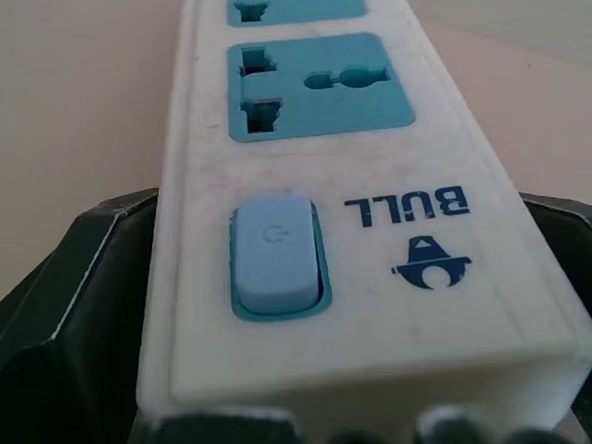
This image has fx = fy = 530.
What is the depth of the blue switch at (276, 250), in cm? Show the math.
Physical span ≈ 1.6 cm
Opposite edges: (272, 195), (281, 317)
Apparent span = √((281 − 272)² + (317 − 195)²) = 122 px
Depth = focal length × physical span ÷ apparent span = 530 × 1.6 ÷ 122 = 7.0 cm
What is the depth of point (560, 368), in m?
0.060
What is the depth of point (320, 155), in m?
0.081
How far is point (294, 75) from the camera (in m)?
0.094
